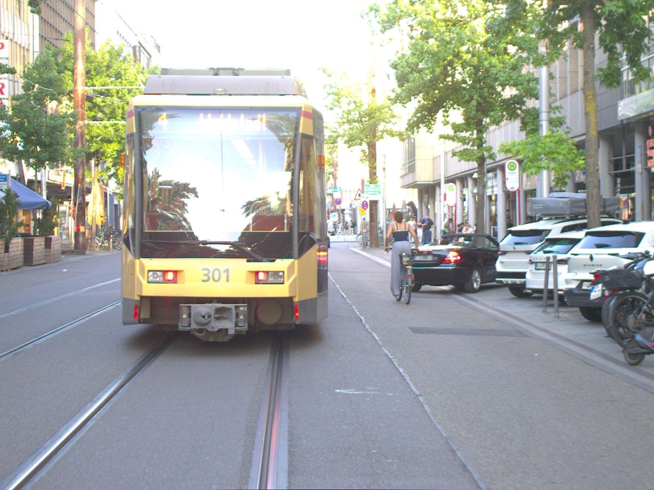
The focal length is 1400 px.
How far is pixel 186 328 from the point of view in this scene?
16.4 metres

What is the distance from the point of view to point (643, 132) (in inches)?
1576

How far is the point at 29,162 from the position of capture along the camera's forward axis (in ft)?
191

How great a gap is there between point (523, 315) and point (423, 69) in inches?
535

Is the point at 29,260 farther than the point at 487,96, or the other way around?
the point at 29,260

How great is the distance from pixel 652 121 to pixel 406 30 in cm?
736

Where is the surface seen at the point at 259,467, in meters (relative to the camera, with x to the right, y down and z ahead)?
(-0.43, 1.40, 8.88)

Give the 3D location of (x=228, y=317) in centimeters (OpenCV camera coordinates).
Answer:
(-106, 78, 1516)

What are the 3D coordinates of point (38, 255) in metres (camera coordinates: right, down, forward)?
(-9.96, 0.38, 48.32)

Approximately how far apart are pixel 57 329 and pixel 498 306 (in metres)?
10.3

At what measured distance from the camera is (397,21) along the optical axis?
38.5 metres

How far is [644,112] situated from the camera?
3566 cm

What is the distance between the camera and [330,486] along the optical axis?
8249mm

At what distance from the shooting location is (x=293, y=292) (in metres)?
15.4

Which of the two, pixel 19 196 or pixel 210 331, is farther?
pixel 19 196

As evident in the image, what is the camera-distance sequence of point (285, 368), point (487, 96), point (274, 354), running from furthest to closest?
point (487, 96) > point (274, 354) > point (285, 368)

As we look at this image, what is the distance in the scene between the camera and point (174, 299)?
15.3 m

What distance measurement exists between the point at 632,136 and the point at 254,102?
2709cm

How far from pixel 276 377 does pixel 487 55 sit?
24497 mm

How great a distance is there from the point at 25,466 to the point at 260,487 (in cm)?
164

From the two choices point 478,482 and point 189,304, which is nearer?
point 478,482

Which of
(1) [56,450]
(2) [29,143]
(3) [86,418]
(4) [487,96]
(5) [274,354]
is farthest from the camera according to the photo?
(2) [29,143]

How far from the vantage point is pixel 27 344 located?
17.8 meters
